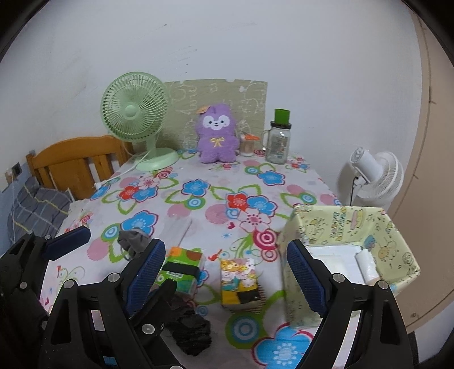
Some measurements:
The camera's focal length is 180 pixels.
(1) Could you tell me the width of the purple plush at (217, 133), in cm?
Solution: approx. 12.9 cm
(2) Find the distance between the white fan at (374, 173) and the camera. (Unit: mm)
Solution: approx. 541 mm
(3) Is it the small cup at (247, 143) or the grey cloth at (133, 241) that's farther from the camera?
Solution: the small cup
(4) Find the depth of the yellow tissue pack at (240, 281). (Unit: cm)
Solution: approx. 21.8 cm
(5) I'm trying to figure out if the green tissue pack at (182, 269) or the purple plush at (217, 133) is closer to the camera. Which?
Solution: the green tissue pack
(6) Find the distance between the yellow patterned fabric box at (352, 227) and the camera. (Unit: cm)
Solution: approx. 24.1 cm
